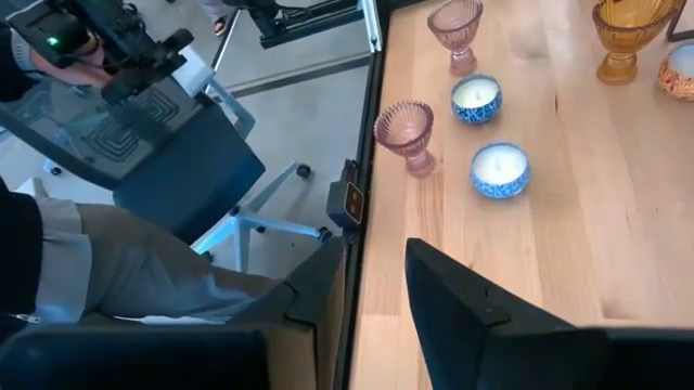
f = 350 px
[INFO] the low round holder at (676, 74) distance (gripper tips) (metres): 0.442
